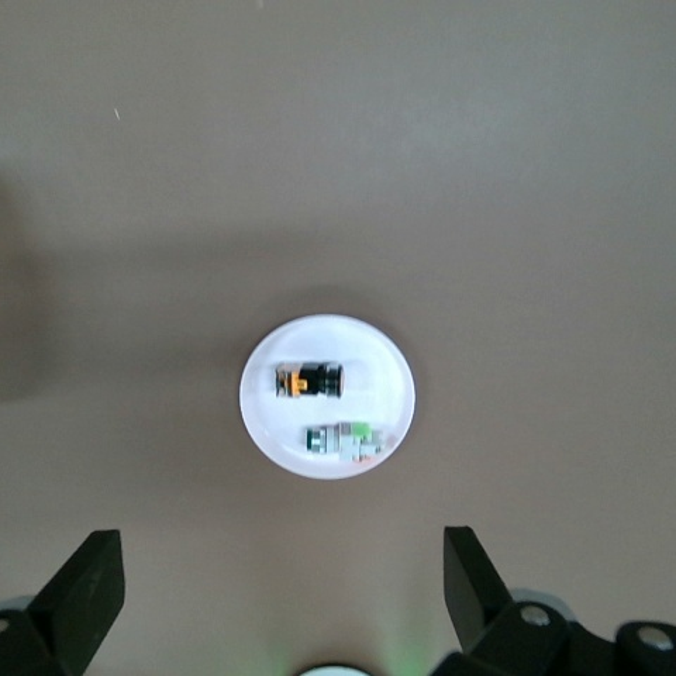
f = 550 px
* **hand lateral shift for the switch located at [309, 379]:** Right 0.5 cm
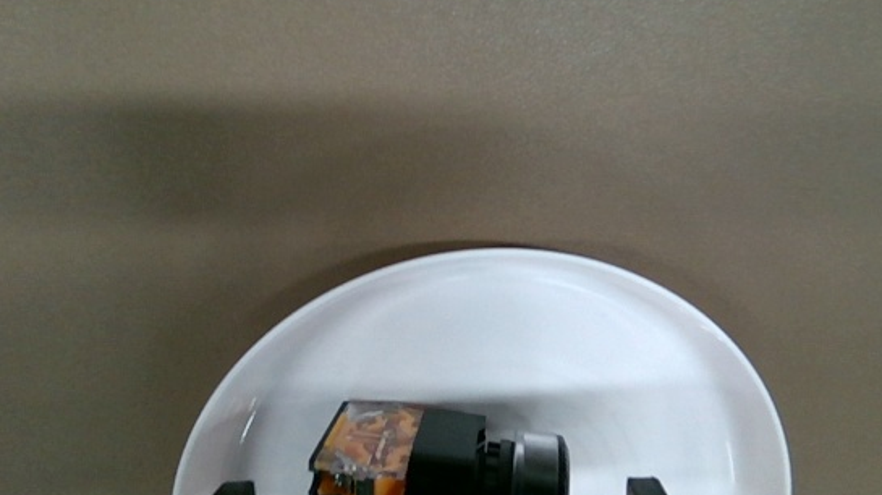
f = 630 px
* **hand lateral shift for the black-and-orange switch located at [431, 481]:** Left 0.2 cm
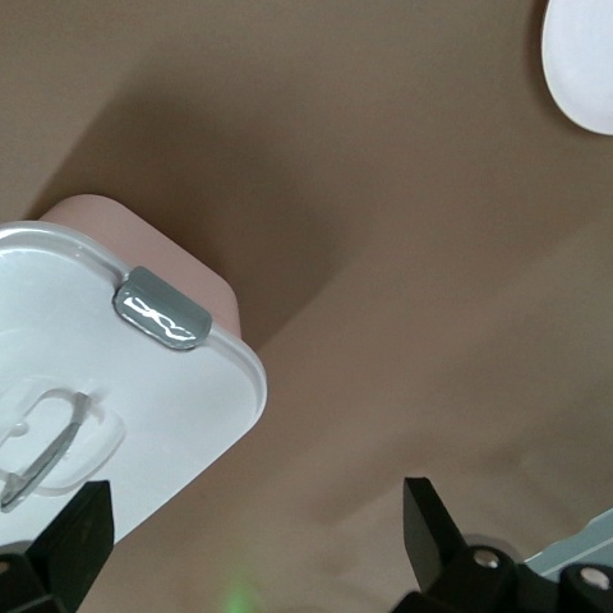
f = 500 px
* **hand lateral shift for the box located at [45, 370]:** Left 16.2 cm
